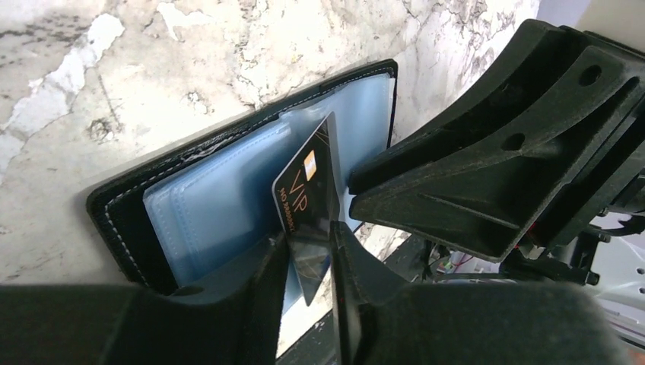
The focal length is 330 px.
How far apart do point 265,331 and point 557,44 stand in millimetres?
171

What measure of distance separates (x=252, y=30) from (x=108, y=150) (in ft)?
0.207

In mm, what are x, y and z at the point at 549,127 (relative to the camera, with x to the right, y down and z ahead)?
(85, -23, 124)

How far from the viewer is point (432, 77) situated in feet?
0.847

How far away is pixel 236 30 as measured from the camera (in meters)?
0.112

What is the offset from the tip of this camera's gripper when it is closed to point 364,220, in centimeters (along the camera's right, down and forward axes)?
(2.8, -0.1, 2.2)

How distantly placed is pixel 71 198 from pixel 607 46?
0.627ft

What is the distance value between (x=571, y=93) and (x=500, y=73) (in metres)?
0.044

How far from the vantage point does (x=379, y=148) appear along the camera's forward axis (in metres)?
0.197

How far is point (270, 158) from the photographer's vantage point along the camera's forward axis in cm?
12.6

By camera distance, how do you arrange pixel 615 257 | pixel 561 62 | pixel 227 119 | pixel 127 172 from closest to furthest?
pixel 127 172 → pixel 227 119 → pixel 561 62 → pixel 615 257

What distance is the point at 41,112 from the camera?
0.077 meters

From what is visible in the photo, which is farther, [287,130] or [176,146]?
[287,130]

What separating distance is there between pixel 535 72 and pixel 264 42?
12.7 cm

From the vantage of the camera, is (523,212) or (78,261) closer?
(78,261)

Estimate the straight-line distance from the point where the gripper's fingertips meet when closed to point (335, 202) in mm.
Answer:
24

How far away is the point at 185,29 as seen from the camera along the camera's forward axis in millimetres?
99

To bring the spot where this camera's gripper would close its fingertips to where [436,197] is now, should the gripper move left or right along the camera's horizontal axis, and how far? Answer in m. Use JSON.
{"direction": "right", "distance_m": 0.060}

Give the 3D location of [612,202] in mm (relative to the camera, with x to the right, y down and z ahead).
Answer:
(134, 7, 152)

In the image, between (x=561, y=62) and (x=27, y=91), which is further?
(x=561, y=62)

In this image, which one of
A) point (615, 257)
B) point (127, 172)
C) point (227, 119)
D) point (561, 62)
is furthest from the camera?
point (615, 257)

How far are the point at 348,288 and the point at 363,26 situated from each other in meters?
0.141

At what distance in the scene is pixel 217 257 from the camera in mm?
114

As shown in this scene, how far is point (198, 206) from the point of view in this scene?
102 millimetres

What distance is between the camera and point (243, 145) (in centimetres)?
11.5

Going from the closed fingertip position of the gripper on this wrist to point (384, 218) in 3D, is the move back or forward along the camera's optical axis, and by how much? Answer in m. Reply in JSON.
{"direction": "forward", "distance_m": 0.021}

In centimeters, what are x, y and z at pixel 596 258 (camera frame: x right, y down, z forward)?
(27.5, 7.3, 33.1)
